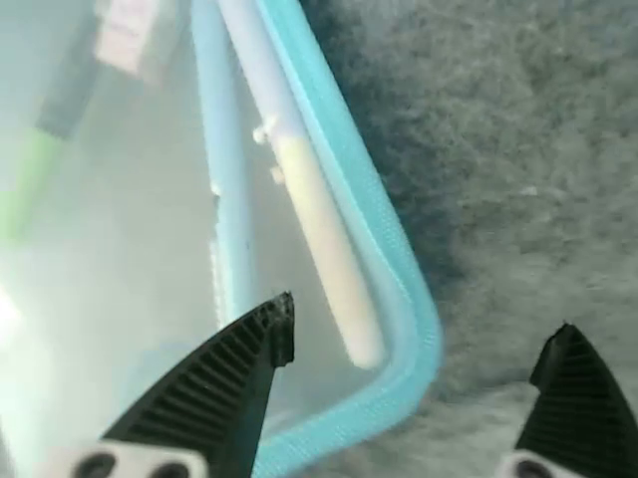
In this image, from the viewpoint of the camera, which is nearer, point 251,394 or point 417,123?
point 251,394

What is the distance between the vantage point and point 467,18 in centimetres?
13.2

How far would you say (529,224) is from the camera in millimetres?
138

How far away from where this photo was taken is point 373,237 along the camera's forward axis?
0.139 metres

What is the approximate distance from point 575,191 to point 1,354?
25.8 cm

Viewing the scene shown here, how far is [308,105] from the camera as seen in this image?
0.142 metres

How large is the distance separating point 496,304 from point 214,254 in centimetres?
9.9

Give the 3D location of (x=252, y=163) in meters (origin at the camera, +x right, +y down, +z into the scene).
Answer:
(-0.026, -0.026, 0.153)

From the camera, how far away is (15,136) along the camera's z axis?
192 mm

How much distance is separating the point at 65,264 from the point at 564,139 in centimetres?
20.0

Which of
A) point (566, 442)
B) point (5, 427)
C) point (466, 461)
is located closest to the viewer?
point (566, 442)

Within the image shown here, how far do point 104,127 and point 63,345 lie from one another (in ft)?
0.338

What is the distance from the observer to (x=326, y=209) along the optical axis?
0.141m

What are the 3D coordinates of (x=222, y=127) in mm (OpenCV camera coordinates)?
(-37, -39, 157)

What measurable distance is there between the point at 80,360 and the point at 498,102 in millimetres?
203

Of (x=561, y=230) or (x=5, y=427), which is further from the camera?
(x=5, y=427)

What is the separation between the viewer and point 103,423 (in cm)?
20.0

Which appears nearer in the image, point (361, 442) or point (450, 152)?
point (450, 152)

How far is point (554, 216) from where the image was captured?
136 mm

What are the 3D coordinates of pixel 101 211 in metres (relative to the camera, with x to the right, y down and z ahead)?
(-0.094, -0.012, 0.187)

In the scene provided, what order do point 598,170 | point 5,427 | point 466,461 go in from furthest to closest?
1. point 5,427
2. point 466,461
3. point 598,170

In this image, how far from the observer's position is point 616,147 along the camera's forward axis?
12.8 cm

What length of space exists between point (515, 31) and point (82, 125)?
161 millimetres
